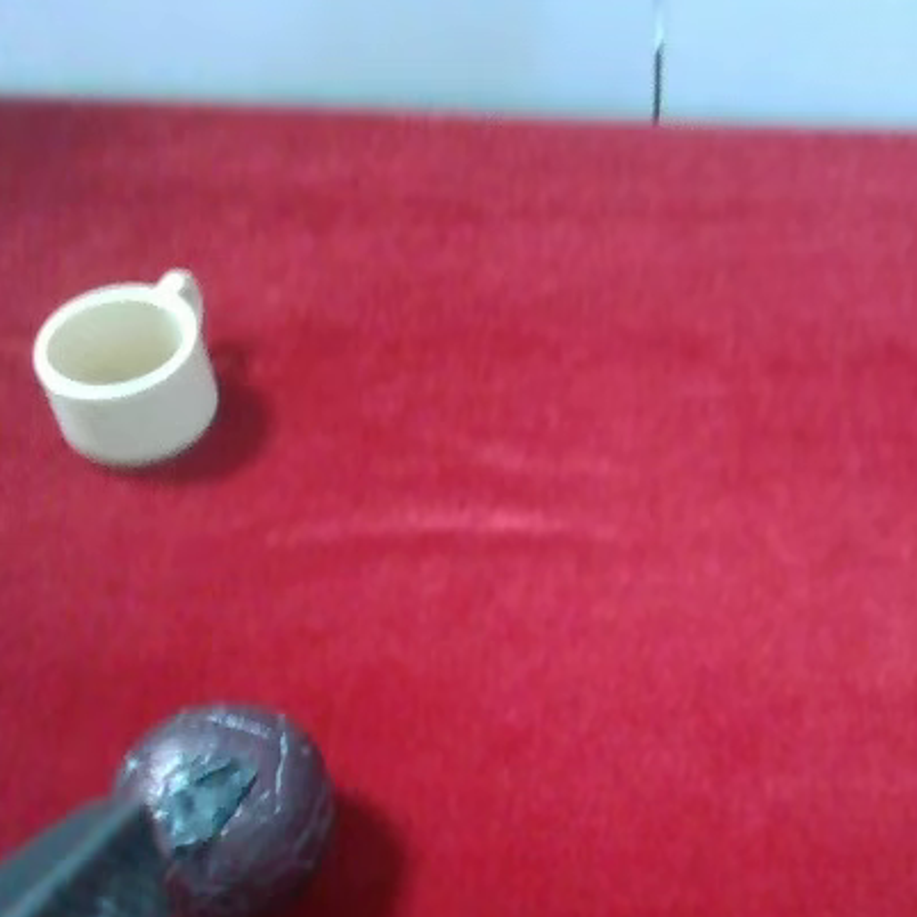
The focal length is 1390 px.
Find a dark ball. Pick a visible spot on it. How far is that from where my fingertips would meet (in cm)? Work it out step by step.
Where the fingertips would meet: at (683, 877), depth ≈ 12.0 cm
Dark ball: at (231, 783), depth ≈ 36.6 cm
Ahead = object depth - fingertip depth = 36.6 - 12.0 = 24.6 cm
Right of the fingertips ≈ -11.3 cm
Down from the fingertips ≈ 3.6 cm
Distance = √(ahead² + right² + down²) = √(24.6² + (-11.3)² + 3.6²) = 27.3 cm
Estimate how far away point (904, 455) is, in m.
0.52
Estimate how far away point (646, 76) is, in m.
0.65
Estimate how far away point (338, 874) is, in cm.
40.5
